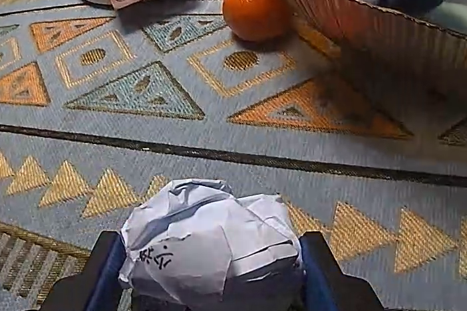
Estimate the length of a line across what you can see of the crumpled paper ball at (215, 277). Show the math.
Real size ≈ 4.7 cm
Edges: (126, 254), (296, 298)
Size in pixels = √((296 - 126)² + (298 - 254)²) = 176 px
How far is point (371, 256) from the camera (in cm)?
13.9
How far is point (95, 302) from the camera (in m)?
0.086
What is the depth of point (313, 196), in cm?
16.1
